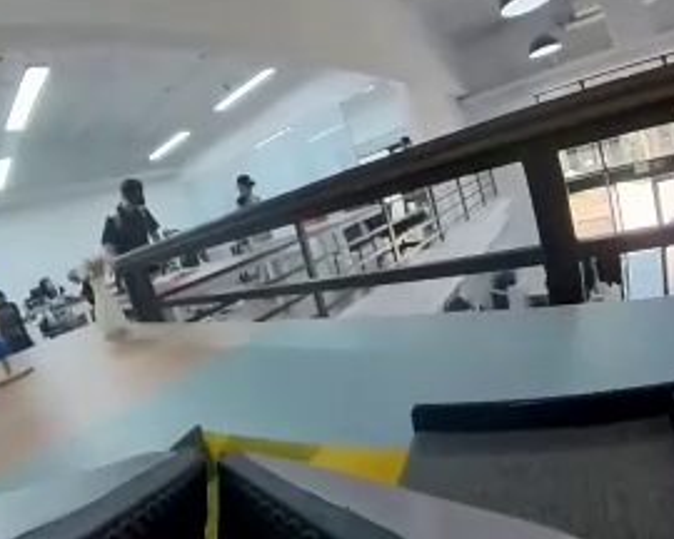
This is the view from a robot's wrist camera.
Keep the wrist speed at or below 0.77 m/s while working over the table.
Which one is closer to the lens, the spot at (38, 31) or the dark railing at (535, 135), in this image?
the dark railing at (535, 135)
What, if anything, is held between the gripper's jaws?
The jaws don't appear to be holding any object.
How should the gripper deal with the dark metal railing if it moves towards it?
Avoid bumping into it
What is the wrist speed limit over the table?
0.77 m/s
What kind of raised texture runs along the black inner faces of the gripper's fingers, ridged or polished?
Ridged
